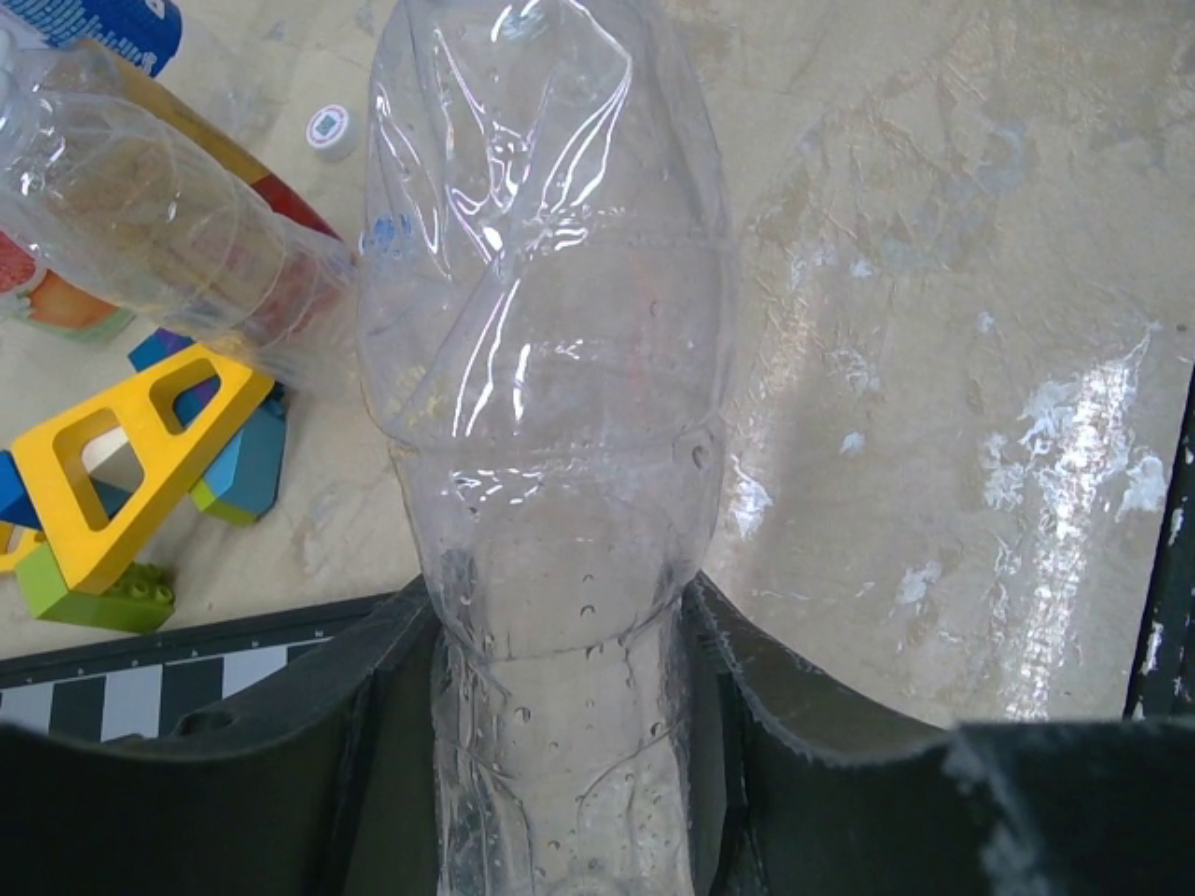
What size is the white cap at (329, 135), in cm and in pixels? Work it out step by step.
Actual size: about 2.9 cm
Edges: (315, 150), (350, 115)
Size in pixels = sqrt((350 - 315)^2 + (150 - 115)^2) = 49 px
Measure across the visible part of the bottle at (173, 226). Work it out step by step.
Actual size: about 6.1 cm
Edges: (123, 307), (216, 160)
Size in pixels = sqrt((216 - 123)^2 + (307 - 160)^2) = 174 px
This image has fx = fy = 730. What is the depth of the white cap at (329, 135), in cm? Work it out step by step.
Depth = focal length * actual size / size in pixels = 730 * 2.9 / 49 = 43.2 cm
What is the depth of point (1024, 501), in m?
0.267
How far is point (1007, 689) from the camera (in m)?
0.253
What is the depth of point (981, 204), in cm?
29.9
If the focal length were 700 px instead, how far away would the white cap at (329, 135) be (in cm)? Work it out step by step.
Depth = focal length * actual size / size in pixels = 700 * 2.9 / 49 = 41.4 cm
